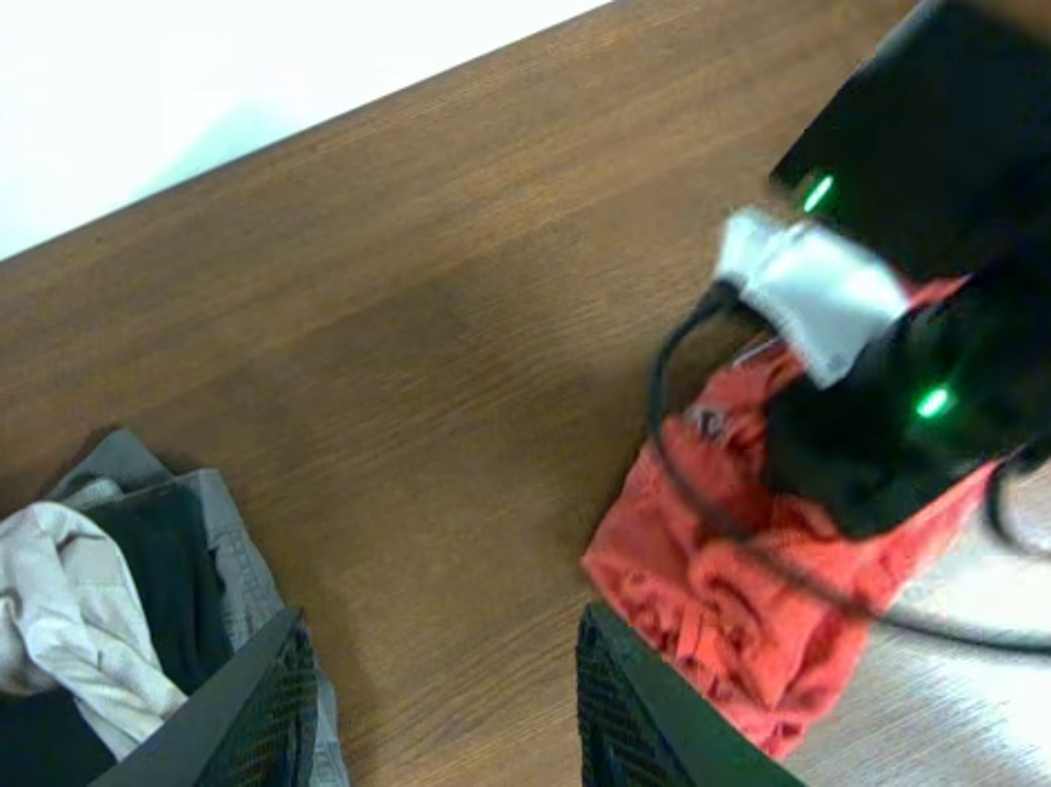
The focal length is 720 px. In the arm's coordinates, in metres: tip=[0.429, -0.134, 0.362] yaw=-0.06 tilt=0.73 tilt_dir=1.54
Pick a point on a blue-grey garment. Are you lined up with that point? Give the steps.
Blue-grey garment: pixel (121, 467)
Where the gripper would land, going straight down: (460, 602)
Error right in the image ≈ -0.218 m
Error up in the image ≈ 0.079 m
Image right, in the arm's axes = (cos(yaw), sin(yaw)) = (cos(-0.06), sin(-0.06)) = (0.998, -0.060)
Image up, in the arm's axes = (-sin(yaw), cos(yaw)) = (0.060, 0.998)
Move = error right · image right + error up · image up = -0.218 · (0.998, -0.060) + 0.079 · (0.060, 0.998) = (-0.213, 0.092) m
New position = tip + move = (0.429, -0.134) + (-0.213, 0.092) = (0.216, -0.042) m
Distance to move = √((-0.213)² + 0.092²) = 0.232 m
Lined up (within 0.02 m)? 0.232 ≥ 0.02, so no
